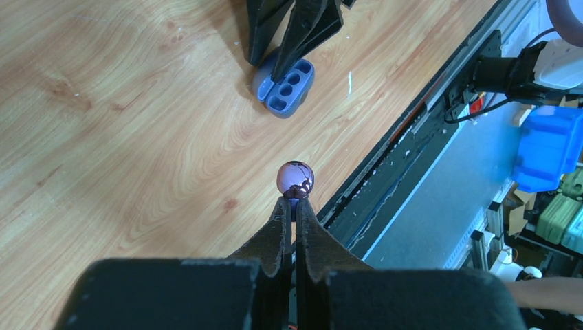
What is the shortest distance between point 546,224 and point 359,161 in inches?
146.85

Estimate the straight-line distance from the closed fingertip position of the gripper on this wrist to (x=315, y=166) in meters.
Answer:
0.235

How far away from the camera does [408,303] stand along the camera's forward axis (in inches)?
1.26

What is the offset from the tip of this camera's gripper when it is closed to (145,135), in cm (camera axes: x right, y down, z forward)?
(-12.6, -4.5, 10.0)

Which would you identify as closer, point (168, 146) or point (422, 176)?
point (168, 146)

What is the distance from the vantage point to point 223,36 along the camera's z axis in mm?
265

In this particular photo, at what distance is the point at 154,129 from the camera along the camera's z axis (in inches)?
9.93

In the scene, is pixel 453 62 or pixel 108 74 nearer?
pixel 108 74

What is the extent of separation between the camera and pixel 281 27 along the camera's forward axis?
28.8cm

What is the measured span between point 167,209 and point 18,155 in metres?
0.114

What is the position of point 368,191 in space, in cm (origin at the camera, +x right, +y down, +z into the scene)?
(11.3, 3.7, 47.0)

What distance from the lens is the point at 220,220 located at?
318mm

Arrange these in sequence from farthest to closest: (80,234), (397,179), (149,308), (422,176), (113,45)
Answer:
(422,176)
(397,179)
(80,234)
(113,45)
(149,308)

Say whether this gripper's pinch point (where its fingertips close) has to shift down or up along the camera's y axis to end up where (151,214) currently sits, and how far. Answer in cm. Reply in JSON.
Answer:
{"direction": "down", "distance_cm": 2.5}

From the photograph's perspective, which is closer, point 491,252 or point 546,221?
point 491,252

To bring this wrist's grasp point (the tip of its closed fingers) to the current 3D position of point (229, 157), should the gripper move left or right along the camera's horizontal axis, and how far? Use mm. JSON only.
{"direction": "left", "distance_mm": 67}

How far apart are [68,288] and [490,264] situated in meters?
1.098

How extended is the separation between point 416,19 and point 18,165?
478 mm

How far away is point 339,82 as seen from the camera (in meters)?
0.368

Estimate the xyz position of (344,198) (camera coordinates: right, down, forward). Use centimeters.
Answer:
(7.2, 4.5, 44.5)

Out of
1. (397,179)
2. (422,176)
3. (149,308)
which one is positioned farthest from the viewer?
(422,176)

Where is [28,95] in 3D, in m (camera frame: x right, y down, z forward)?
(-0.180, -0.049, 0.197)

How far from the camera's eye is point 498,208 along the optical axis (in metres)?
0.847

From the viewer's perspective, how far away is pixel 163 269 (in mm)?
34

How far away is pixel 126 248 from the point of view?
26.5 centimetres

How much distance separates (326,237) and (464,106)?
23.30 inches

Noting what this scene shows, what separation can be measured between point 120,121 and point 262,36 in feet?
0.449
